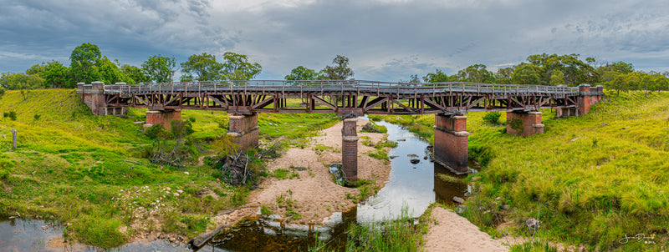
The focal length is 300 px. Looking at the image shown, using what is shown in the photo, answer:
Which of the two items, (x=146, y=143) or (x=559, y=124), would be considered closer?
(x=146, y=143)

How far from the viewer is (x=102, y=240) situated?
1273 centimetres

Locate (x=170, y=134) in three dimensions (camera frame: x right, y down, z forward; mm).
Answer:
(-15512, 829, 27938)

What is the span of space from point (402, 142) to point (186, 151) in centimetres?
2860

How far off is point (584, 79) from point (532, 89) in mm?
57781

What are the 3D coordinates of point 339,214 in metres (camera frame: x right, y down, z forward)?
(0.28, 5.37, 18.00)

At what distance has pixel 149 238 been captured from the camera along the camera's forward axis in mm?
13711

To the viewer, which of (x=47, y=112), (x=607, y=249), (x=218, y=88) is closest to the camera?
(x=607, y=249)

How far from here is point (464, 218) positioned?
16.7m

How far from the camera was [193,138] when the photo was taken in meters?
28.6

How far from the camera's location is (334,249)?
534 inches

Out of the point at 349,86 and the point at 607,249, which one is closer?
the point at 607,249

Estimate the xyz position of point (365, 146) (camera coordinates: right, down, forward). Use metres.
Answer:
(4.00, 2.62, 37.78)

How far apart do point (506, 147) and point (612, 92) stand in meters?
27.5

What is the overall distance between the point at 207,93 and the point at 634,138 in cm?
3607

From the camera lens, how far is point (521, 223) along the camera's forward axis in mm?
15305

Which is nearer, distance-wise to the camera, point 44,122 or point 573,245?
point 573,245

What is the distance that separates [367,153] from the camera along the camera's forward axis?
3309cm

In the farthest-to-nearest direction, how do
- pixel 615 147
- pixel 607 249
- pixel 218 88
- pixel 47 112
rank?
pixel 47 112
pixel 218 88
pixel 615 147
pixel 607 249

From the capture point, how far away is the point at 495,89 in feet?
97.8

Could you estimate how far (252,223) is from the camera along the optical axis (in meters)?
16.3

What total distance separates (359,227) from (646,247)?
37.0 feet

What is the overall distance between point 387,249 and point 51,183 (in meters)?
18.3
